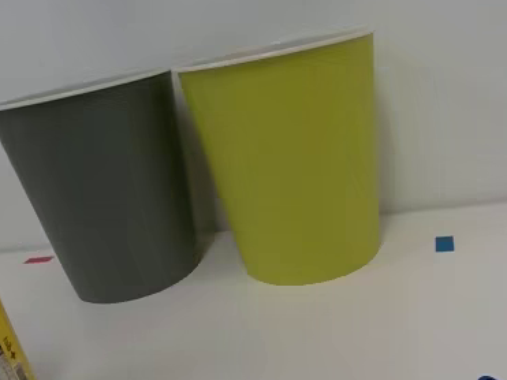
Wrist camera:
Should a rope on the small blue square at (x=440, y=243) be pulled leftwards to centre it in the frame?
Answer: Yes
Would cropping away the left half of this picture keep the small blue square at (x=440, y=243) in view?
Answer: Yes
